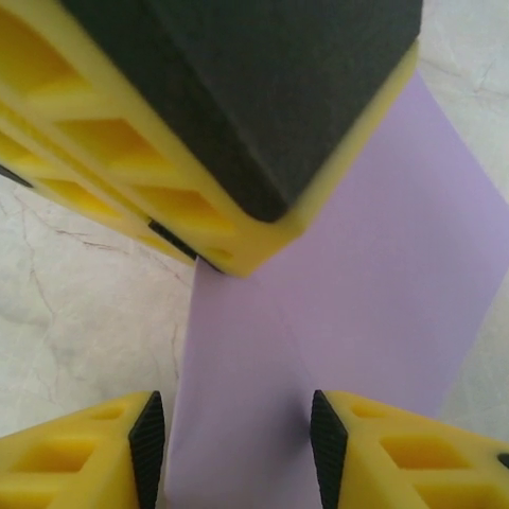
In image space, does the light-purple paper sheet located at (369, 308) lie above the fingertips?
Yes.
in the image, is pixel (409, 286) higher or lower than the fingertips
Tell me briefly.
In the image, pixel (409, 286) appears higher than the fingertips.
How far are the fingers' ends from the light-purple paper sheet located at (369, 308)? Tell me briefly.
My estimate: 52 millimeters.
